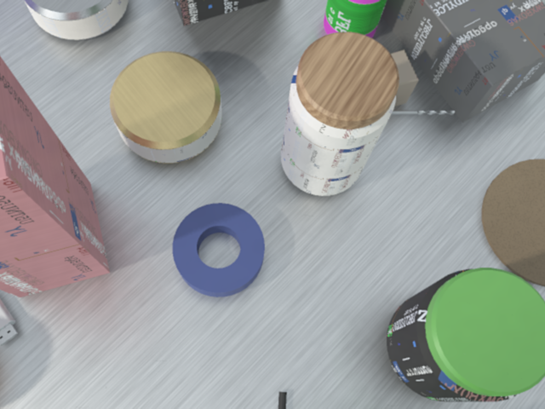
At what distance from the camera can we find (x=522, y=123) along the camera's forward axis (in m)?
0.484

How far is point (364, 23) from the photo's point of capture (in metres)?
0.471

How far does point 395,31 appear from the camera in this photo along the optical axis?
50.2cm

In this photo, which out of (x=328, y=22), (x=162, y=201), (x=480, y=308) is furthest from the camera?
(x=328, y=22)

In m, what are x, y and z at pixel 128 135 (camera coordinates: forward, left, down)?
(0.429, 0.108, -0.051)

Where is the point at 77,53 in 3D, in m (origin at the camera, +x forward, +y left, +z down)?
(0.486, 0.165, -0.128)

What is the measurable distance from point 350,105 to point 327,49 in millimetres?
39

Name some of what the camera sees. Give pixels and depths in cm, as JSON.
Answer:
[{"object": "jar", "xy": [473, 337], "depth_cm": 32.2}, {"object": "can", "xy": [166, 106], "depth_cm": 43.5}]

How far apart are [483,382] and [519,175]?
0.208 metres

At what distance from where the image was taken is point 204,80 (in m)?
0.443

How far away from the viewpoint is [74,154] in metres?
0.456

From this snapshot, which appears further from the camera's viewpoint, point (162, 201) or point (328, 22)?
point (328, 22)

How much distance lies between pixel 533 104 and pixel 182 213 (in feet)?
1.010

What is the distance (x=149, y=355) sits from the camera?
410mm

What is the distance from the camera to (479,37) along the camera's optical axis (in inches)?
17.18

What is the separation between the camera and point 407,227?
1.476ft

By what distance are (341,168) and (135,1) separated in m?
0.253
